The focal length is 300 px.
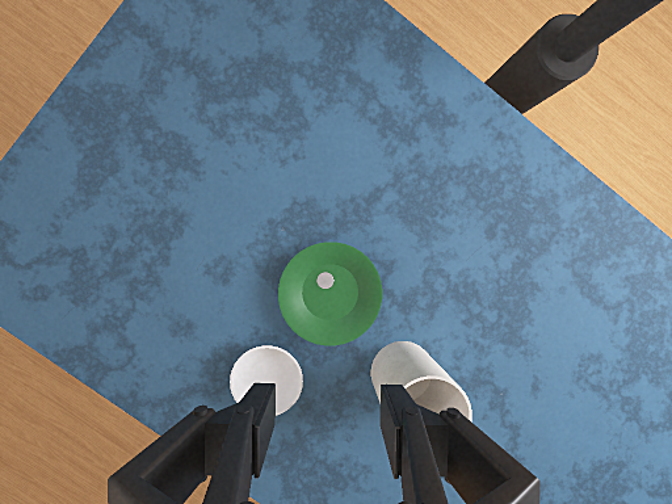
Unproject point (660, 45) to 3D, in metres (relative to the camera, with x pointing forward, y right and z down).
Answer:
(1.171, 1.253, -0.798)

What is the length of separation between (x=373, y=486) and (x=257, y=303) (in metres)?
0.314

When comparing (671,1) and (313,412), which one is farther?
(671,1)

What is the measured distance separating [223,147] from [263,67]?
0.121 m

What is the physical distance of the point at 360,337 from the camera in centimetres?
43.2

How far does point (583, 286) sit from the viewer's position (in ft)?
1.466

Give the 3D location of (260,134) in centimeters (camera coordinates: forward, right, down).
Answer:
(41.6, -10.3, -16.1)

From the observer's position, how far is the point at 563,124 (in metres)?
1.161

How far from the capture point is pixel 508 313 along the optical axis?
1.451 ft

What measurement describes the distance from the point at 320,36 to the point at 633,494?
0.816 m

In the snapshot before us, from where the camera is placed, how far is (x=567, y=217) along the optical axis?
442 millimetres

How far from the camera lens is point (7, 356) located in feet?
3.552

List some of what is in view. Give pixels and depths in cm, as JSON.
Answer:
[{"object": "plate", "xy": [335, 303], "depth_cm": 42.5}, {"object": "coin", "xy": [324, 280], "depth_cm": 42.1}, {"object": "mug", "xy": [415, 368], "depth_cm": 34.4}, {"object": "bowl", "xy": [268, 372], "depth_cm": 42.3}]

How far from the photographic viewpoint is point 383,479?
441 millimetres

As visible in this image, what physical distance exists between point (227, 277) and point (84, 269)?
190mm

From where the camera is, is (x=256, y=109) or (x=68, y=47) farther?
(x=68, y=47)

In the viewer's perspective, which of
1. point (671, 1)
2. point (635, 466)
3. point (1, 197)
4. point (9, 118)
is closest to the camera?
point (1, 197)

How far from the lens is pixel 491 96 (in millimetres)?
431
